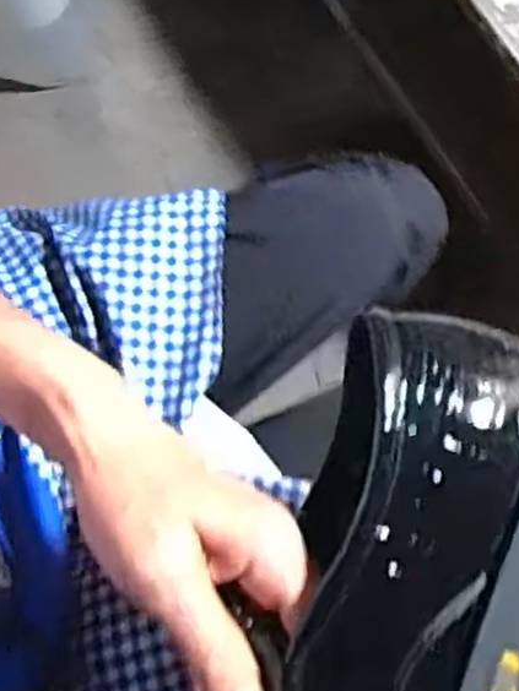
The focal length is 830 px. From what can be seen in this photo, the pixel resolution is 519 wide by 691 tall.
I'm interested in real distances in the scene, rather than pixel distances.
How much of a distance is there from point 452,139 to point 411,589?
644 millimetres

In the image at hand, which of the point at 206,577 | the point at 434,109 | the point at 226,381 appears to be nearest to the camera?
the point at 206,577

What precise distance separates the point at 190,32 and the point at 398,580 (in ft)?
2.853

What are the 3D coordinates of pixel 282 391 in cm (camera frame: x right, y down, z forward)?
(1.3, 2.3, 48.6)

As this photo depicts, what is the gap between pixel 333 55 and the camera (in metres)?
1.001

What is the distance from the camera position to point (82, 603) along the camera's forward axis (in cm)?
44.7

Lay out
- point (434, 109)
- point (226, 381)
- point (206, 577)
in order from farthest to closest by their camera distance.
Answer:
point (434, 109), point (226, 381), point (206, 577)

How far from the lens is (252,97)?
3.425ft

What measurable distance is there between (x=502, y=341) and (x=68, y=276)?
0.241 meters

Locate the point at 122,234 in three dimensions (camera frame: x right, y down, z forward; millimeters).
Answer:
(-75, -61, 452)

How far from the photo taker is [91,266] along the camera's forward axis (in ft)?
1.436

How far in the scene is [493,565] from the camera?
286 mm

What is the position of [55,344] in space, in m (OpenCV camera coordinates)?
(-0.080, -0.001, 0.332)

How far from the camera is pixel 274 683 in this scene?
0.947 ft

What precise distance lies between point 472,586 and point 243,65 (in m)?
0.860

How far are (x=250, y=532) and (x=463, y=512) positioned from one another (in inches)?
2.64

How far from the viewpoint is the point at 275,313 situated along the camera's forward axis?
0.473 m

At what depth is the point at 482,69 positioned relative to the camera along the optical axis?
2.647 feet

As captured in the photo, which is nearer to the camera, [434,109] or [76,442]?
[76,442]

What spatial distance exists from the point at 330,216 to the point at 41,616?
24.9cm

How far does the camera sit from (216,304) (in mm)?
438
